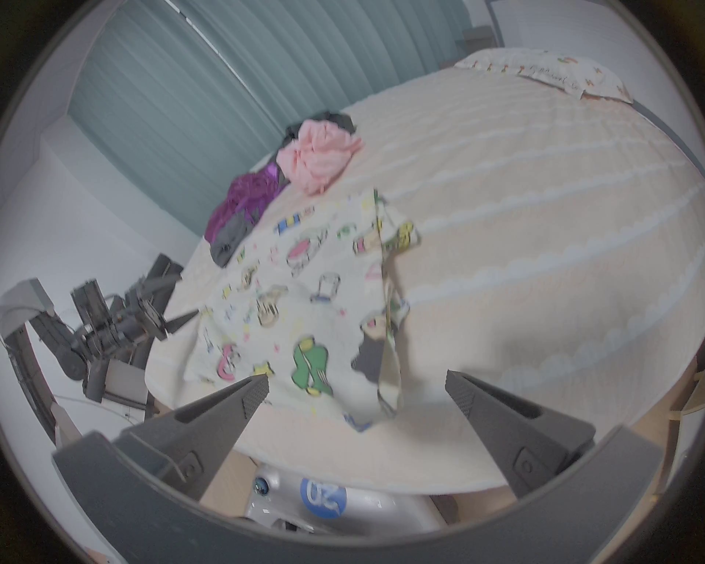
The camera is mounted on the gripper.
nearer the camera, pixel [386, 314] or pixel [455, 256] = pixel [386, 314]
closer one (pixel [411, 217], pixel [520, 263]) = pixel [520, 263]
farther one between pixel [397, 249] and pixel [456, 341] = pixel [397, 249]
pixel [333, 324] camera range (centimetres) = 14
